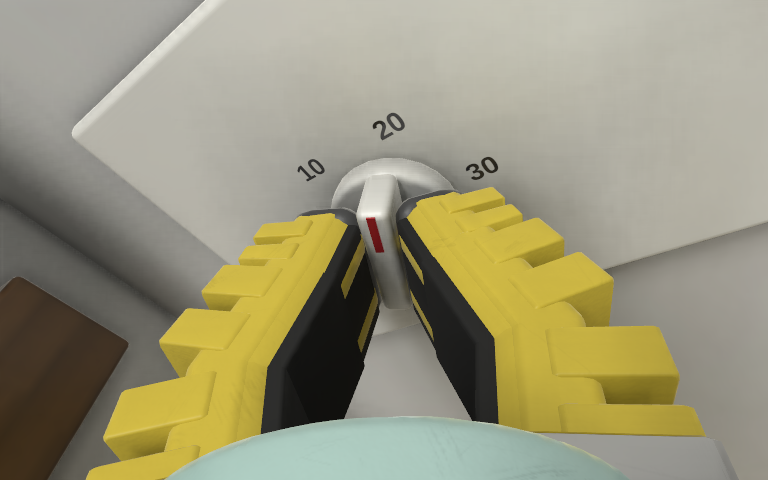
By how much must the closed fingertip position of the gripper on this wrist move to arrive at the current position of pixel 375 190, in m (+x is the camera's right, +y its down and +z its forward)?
(-0.003, -0.021, -0.005)

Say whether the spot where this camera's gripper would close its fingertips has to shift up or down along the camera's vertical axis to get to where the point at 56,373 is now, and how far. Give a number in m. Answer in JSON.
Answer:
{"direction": "down", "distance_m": 0.029}

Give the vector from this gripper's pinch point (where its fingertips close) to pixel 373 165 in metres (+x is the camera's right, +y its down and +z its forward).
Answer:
(-0.004, -0.028, 0.003)

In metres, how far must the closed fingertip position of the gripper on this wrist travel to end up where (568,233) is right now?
0.054

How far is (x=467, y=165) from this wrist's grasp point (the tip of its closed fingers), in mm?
35

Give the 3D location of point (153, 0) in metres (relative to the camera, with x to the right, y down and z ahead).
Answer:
(-0.054, -0.056, 0.112)

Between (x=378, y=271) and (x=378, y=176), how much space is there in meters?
0.024

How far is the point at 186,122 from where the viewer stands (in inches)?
4.99

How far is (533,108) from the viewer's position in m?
0.109

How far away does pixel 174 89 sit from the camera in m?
0.120

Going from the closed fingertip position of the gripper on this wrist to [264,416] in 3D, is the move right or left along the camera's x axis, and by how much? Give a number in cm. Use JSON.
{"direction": "left", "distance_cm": 1.9}

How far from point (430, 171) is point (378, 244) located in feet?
0.079

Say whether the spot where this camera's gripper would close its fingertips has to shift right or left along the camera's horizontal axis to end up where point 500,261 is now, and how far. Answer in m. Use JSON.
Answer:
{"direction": "right", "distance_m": 0.020}

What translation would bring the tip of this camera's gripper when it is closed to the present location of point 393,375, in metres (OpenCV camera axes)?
(0.003, 0.053, 0.101)

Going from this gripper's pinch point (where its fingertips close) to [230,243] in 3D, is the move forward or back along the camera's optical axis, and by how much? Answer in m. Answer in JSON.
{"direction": "forward", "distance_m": 0.041}

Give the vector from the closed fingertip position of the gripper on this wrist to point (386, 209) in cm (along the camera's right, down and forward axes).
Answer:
(-0.1, -1.6, -1.0)

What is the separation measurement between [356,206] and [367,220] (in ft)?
0.063

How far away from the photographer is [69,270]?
0.182 meters

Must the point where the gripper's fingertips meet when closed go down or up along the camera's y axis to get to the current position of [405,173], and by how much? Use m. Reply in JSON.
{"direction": "up", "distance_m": 0.025}

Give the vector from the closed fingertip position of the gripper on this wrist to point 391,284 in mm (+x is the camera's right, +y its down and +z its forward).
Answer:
(1, 2, 5)
